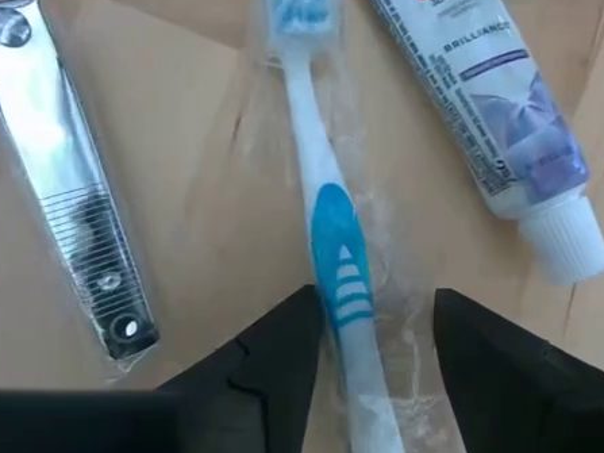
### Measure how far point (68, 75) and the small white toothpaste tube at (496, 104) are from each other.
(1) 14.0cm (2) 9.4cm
2

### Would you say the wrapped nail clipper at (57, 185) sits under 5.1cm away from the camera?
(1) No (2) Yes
1

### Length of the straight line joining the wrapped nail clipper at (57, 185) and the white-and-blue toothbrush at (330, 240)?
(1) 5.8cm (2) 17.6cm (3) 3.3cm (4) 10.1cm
1

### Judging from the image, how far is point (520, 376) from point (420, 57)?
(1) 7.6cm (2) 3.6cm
1

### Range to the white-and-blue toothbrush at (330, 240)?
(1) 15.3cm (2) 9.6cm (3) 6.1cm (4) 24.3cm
2

